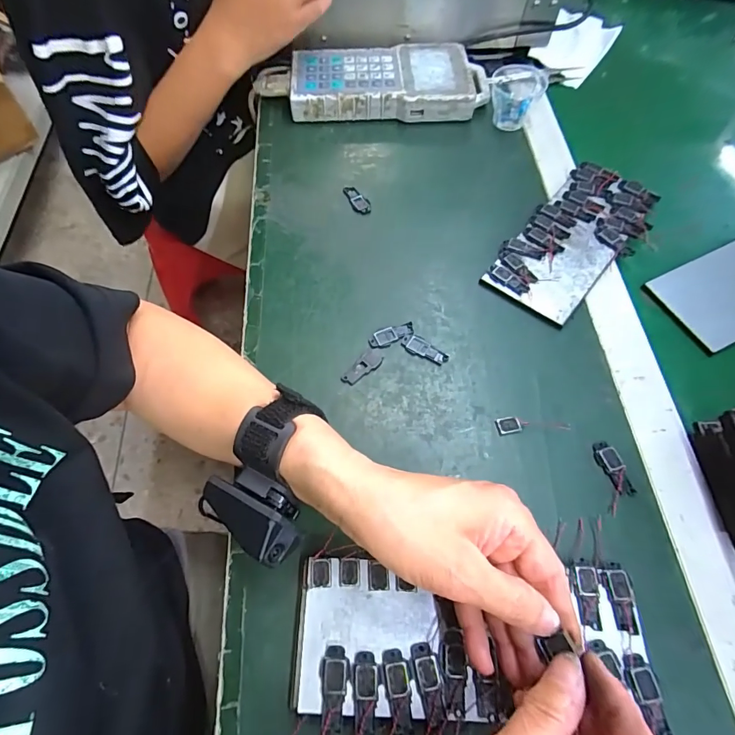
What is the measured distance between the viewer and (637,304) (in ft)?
1.287

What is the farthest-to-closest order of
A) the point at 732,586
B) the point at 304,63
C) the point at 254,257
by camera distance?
the point at 304,63, the point at 254,257, the point at 732,586

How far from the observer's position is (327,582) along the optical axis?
0.879 feet

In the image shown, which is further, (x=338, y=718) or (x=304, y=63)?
(x=304, y=63)

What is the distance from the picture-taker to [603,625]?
258mm

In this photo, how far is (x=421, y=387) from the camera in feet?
1.145

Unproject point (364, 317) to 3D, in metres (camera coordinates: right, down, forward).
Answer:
(-0.003, -0.043, 0.380)

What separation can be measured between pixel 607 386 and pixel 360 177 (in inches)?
12.28

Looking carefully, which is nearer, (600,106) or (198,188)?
(600,106)

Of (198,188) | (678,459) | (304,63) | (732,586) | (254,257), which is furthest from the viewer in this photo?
(198,188)

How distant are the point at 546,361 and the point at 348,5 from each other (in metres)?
0.457

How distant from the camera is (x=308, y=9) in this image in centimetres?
44.6

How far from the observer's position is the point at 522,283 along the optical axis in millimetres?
387

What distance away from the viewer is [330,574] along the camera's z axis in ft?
0.888

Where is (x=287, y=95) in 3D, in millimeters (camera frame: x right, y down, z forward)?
(-92, -310, 500)

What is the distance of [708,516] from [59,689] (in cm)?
41.3

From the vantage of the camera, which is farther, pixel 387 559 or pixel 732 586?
pixel 732 586

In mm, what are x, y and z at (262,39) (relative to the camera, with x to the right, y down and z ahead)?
(-109, -339, 455)

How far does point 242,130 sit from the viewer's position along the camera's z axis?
2.144ft

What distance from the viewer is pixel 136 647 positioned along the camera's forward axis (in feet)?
1.021

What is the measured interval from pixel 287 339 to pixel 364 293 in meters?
0.083

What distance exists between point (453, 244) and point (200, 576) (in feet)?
1.318

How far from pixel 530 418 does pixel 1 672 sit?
1.125ft
